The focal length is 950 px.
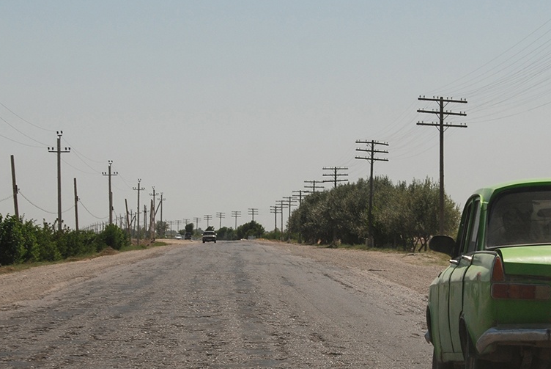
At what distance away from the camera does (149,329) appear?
13.8 metres

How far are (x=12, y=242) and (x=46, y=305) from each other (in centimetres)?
2860

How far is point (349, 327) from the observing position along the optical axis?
553 inches

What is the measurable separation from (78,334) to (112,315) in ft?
10.3

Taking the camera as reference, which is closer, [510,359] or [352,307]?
[510,359]

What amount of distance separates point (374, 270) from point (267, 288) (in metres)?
15.0

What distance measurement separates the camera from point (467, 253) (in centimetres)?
799

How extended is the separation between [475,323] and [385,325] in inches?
312

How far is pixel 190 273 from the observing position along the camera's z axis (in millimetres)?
32294

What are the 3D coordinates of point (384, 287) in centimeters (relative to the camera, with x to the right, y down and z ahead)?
(297, 280, 2589)

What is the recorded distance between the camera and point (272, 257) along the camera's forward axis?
53999mm

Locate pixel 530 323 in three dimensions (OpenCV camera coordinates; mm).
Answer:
(1705, 931, 6291)

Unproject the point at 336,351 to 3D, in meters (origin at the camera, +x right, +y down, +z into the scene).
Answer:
(0.72, 1.94, 11.12)

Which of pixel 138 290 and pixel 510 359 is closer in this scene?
pixel 510 359

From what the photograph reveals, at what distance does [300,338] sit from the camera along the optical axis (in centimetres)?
1247

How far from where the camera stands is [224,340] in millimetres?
12265

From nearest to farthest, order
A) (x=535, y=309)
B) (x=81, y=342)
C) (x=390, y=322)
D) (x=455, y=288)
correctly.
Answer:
(x=535, y=309)
(x=455, y=288)
(x=81, y=342)
(x=390, y=322)

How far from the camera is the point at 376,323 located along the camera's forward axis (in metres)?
14.9

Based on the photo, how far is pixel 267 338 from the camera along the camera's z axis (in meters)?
12.5

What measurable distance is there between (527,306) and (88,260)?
2096 inches

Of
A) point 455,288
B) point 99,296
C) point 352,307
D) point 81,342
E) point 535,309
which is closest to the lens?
point 535,309

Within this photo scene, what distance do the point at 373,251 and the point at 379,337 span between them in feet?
218
